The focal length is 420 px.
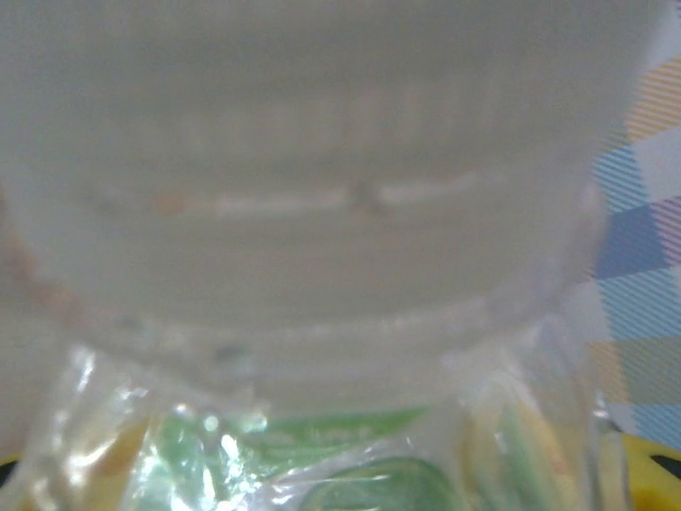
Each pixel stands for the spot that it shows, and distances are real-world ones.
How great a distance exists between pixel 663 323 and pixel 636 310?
0.032 meters

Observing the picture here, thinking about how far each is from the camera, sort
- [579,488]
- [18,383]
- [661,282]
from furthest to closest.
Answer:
[661,282] > [18,383] > [579,488]

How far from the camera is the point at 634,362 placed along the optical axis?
1.868ft

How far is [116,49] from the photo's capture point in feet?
0.592

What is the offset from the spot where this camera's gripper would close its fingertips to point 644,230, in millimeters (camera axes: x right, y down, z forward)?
(420, -71, 468)

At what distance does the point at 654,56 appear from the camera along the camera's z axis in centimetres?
55.1

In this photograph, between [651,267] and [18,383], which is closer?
[18,383]

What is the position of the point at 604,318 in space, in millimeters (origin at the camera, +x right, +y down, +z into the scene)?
(389, 89, 596)

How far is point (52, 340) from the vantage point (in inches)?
9.15

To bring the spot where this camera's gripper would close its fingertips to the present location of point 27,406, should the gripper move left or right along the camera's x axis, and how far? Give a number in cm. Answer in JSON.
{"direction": "left", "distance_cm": 16.3}

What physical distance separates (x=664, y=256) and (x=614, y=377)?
18.1 cm

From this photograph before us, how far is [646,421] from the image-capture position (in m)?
0.559

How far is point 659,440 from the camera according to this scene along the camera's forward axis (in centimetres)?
54.9

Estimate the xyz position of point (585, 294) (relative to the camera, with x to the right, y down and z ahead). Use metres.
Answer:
(0.373, 0.056, 0.615)

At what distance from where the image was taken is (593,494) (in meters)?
0.059

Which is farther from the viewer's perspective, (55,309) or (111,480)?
(55,309)

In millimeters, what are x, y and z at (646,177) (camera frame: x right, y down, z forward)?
(422, -108, 559)

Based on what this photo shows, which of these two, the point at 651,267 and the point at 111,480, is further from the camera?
the point at 651,267

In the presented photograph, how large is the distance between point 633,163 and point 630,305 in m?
0.195

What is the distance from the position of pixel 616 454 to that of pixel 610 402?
2.158 feet

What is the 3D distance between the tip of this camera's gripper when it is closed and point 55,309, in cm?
21.5

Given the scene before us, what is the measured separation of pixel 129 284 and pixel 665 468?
196 mm

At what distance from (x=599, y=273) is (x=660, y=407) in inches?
7.46

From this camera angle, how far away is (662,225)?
54.6cm

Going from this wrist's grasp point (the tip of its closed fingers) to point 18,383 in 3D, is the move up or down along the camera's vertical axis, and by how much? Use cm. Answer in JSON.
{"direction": "down", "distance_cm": 3.2}

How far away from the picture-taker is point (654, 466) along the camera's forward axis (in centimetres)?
6.1

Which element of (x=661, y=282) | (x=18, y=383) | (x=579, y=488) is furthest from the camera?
(x=661, y=282)
